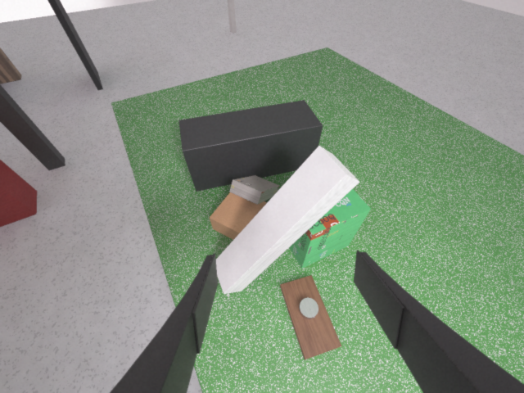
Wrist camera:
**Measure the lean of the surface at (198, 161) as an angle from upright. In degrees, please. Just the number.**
0

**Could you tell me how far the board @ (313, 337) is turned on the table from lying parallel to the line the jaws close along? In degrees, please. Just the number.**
75

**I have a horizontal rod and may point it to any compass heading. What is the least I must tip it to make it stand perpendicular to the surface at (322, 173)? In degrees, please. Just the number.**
42

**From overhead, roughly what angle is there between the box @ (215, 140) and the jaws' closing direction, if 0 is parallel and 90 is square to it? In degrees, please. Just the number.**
15

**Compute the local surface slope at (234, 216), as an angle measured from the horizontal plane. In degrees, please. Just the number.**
0

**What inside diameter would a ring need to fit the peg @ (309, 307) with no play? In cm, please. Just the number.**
2.3

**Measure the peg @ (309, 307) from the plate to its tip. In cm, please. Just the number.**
1.0

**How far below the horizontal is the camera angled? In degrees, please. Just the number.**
52

